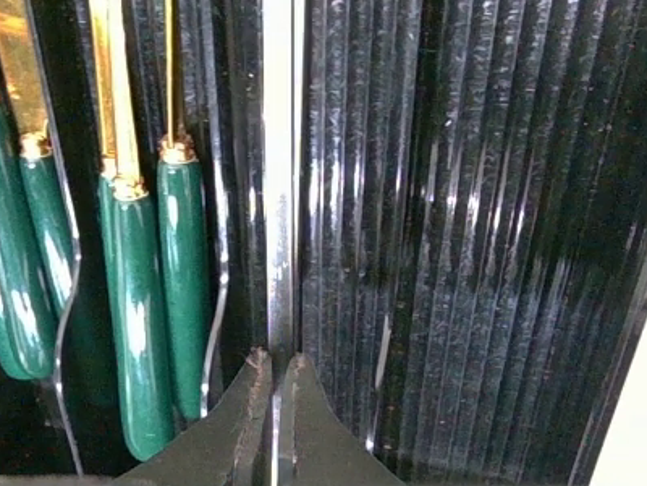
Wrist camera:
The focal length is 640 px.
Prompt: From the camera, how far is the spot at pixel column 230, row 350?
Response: It's 17.7 cm away.

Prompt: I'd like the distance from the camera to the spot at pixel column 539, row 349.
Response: Somewhere near 16.1 cm.

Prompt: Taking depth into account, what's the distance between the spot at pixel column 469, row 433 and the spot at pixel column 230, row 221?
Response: Approximately 9.1 cm.

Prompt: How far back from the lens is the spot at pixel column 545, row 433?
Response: The spot at pixel column 545, row 433 sits about 17.2 cm away.

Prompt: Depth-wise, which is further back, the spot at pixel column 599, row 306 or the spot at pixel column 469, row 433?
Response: The spot at pixel column 469, row 433 lies farther out.

